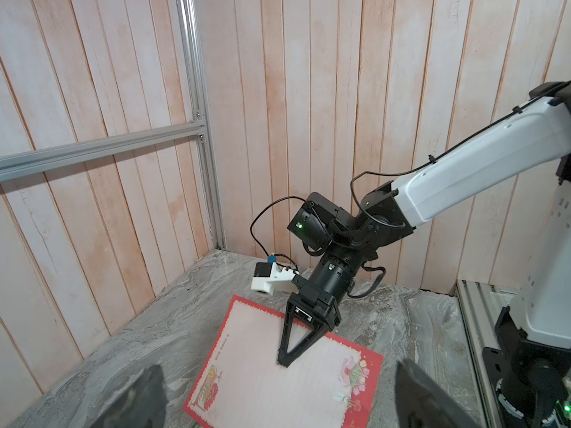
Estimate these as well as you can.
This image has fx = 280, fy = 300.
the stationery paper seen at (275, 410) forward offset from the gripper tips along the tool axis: 14.7 cm
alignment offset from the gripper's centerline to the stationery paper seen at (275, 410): left 0.6 cm, then down 28.0 cm
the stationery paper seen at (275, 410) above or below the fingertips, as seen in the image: below
